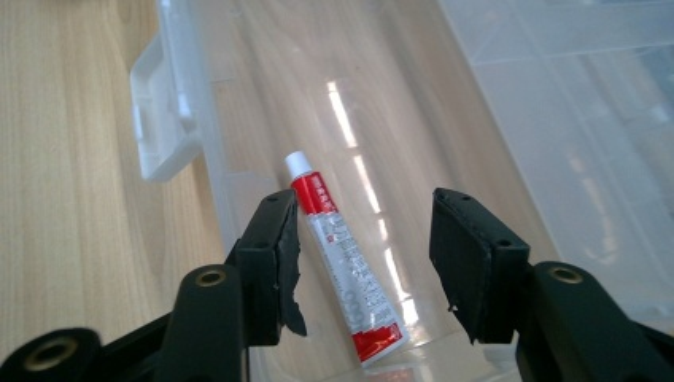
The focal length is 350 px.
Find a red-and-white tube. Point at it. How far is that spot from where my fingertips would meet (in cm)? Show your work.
Where the fingertips would meet: pixel (363, 211), depth ≈ 11.2 cm
Red-and-white tube: pixel (380, 335), depth ≈ 20.1 cm
Ahead = object depth − fingertip depth = 20.1 − 11.2 = 8.9 cm
Right of the fingertips ≈ 1.7 cm
Down from the fingertips ≈ 7.7 cm
Distance = √(ahead² + right² + down²) = √(8.9² + 1.7² + 7.7²) = 11.9 cm
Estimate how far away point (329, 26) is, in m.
0.291
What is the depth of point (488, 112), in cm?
28.8
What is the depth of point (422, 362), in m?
0.212
